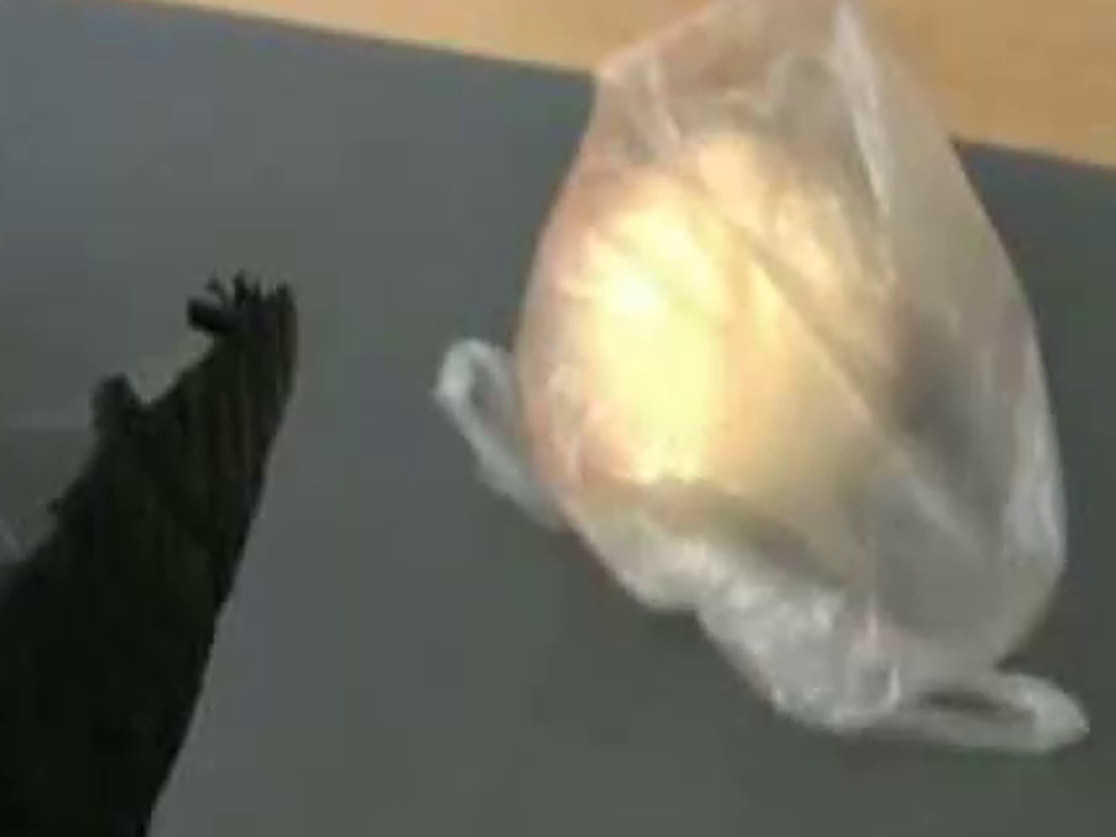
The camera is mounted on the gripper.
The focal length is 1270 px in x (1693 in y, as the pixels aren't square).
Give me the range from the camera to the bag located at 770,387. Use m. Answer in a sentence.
From where the picture was taken, the bag located at 770,387 is about 0.229 meters away.

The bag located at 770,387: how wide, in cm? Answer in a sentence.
The real-world width of the bag located at 770,387 is close to 9.1 centimeters.

